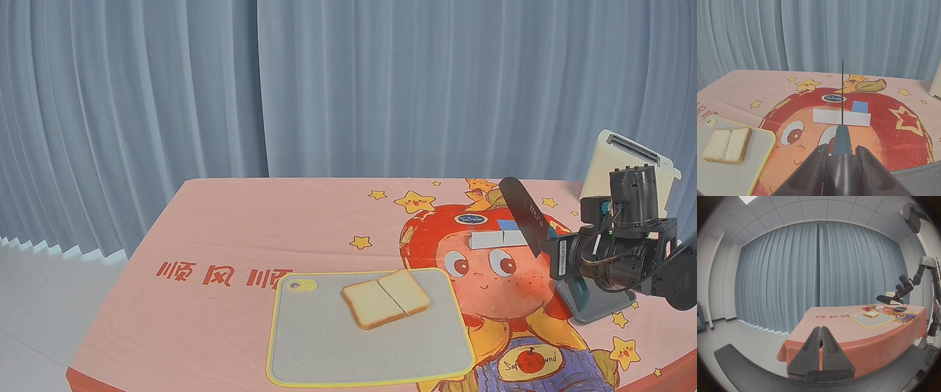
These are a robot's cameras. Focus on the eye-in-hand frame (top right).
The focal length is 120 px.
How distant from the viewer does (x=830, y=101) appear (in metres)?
0.30

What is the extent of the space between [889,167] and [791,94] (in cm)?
29.9

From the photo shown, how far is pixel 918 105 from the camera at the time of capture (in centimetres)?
23.6

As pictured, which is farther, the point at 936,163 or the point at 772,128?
the point at 772,128

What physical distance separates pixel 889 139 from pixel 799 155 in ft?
0.53

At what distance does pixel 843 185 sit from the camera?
0.06 m

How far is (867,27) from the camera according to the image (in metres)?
0.68

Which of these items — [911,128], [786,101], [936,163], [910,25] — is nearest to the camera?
[936,163]

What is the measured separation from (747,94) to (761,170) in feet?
0.92

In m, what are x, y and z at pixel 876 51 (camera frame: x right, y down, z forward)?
(0.426, -0.353, 0.762)

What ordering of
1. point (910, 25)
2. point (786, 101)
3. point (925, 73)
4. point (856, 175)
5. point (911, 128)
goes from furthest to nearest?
point (925, 73)
point (910, 25)
point (786, 101)
point (911, 128)
point (856, 175)

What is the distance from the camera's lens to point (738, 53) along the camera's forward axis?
1.21 metres

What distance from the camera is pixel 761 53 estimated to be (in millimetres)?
1101

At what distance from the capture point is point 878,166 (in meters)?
0.06

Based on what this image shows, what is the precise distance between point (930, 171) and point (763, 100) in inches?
16.23

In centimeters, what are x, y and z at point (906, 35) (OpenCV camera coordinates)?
(62.7, -45.6, 62.3)

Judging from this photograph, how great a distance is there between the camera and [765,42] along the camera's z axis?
100.0 centimetres

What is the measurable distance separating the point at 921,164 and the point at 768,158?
25.5 centimetres

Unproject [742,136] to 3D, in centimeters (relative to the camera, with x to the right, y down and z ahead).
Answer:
(-15.4, 7.6, 21.4)

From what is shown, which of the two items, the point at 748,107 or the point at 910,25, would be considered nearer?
the point at 748,107

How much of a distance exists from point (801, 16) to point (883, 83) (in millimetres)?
820

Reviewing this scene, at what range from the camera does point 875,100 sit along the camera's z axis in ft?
0.92

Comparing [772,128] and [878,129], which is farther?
[772,128]
